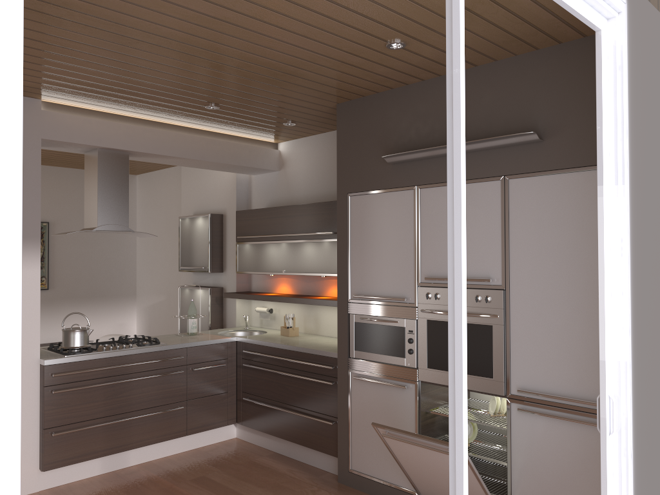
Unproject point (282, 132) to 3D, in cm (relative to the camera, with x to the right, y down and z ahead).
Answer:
(-42, -101, 503)

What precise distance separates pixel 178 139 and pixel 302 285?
5.51 ft

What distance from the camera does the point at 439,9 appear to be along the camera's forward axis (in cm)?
255

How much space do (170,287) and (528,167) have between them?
4.96 meters

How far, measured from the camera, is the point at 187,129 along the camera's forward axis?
481 centimetres

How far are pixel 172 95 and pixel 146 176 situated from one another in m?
3.74

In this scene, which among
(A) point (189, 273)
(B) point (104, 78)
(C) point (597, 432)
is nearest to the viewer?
(C) point (597, 432)

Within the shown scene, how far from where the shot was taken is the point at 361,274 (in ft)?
12.9

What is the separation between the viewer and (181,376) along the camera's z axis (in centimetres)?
462

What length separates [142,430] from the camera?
437cm

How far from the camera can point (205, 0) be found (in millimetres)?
2449

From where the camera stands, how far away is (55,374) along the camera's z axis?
154 inches

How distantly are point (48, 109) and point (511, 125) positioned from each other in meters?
3.12

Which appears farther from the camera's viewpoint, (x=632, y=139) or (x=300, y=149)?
(x=300, y=149)

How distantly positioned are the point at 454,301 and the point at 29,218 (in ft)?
11.2

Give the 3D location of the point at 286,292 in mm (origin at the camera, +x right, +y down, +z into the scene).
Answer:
(-411, 429, 5397)

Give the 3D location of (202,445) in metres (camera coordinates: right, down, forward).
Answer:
(-1.08, 1.68, 4.84)

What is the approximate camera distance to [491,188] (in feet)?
10.6

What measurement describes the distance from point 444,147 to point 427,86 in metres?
0.48

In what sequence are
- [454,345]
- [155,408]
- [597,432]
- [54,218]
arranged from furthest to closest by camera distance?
[54,218]
[155,408]
[597,432]
[454,345]

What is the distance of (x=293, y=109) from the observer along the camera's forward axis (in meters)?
4.26

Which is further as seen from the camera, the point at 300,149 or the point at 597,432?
the point at 300,149

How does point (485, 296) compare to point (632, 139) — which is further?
point (485, 296)
